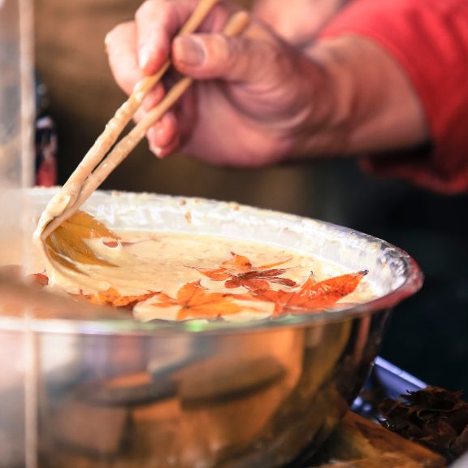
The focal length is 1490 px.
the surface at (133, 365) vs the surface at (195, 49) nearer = surface at (133, 365)
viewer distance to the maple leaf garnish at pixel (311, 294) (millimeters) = 890
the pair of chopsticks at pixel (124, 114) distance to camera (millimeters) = 1015
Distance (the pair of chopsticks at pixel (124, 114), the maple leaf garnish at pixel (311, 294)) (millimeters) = 210
